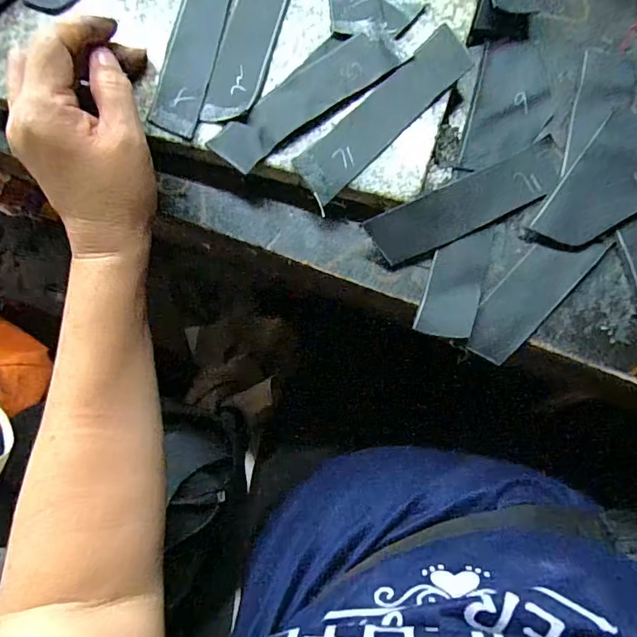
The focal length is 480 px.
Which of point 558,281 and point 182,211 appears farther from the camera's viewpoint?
point 182,211

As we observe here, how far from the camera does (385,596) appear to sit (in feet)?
0.801

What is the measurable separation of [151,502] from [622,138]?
338mm

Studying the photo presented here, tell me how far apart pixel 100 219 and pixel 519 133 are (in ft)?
0.794

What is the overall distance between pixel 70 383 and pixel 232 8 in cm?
24.1

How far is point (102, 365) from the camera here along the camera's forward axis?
0.274 metres

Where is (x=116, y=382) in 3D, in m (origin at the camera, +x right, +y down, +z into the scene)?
(-0.118, 0.038, 0.280)

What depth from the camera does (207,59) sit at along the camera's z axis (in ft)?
0.932

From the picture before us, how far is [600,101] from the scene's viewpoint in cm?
27.3

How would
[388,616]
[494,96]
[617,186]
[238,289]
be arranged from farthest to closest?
[238,289] → [494,96] → [617,186] → [388,616]

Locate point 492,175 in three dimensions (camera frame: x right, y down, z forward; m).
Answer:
(0.098, -0.081, 0.270)

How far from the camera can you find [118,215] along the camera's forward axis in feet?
0.868

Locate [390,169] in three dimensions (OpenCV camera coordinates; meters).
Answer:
(0.040, -0.082, 0.264)

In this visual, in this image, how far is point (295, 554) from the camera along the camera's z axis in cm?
32.9

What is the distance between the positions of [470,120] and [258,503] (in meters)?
0.381

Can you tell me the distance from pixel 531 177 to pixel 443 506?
210 millimetres

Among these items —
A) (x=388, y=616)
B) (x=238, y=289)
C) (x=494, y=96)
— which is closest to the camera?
(x=388, y=616)

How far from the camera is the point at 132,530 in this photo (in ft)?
0.887

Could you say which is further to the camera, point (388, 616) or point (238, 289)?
point (238, 289)

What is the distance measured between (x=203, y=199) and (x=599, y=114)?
0.768 feet

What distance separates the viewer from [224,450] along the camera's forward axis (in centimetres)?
44.4

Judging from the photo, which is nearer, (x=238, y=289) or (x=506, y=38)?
(x=506, y=38)

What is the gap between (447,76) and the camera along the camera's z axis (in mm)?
268
